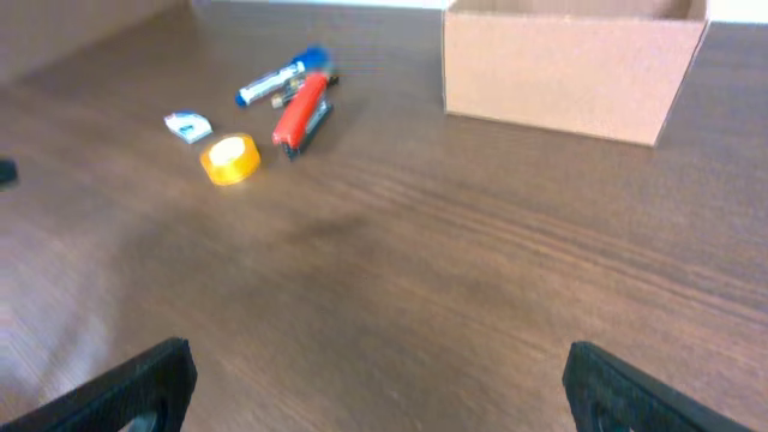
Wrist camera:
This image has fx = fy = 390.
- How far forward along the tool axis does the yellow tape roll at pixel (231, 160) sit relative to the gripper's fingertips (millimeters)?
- 295mm
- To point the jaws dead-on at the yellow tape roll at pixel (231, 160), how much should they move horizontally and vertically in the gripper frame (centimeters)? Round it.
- left: 15cm, down: 4cm
